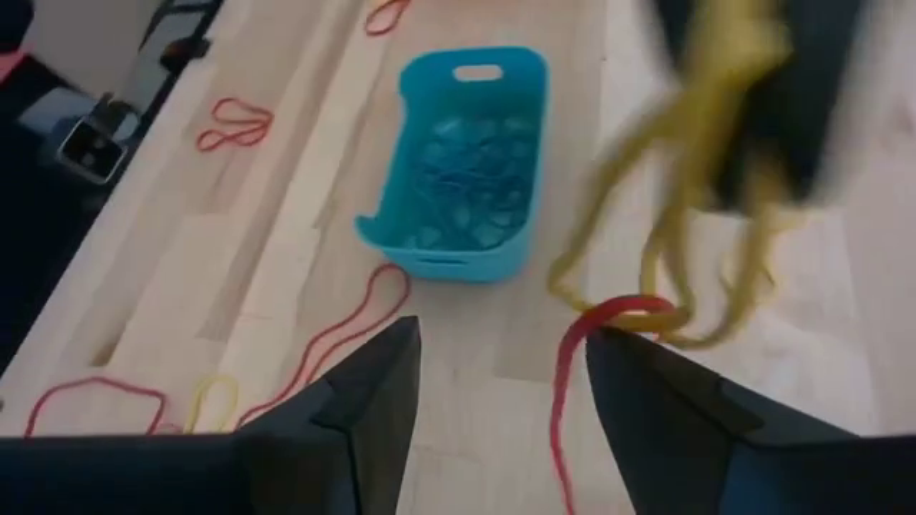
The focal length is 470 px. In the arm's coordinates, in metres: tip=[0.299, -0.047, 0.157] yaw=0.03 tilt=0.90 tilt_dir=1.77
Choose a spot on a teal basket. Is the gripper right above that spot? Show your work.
Teal basket: at (450, 228)
Where the gripper would land: (541, 445)
Error right in the image ≈ -0.050 m
Error up in the image ≈ 0.140 m
Image right, in the arm's axes = (cos(yaw), sin(yaw)) = (cos(0.03), sin(0.03)) = (1.000, 0.030)
Image up, in the arm's axes = (-sin(yaw), cos(yaw)) = (-0.030, 1.000)
Move = error right × image right + error up × image up = -0.050 × (1.000, 0.030) + 0.140 × (-0.030, 1.000) = (-0.054, 0.139) m
New position = tip + move = (0.299, -0.047) + (-0.054, 0.139) = (0.245, 0.092) m
Length of the move = √((-0.054)² + 0.139²) = 0.149 m
Lined up (within 0.02 m)? 0.149 ≥ 0.02, so no
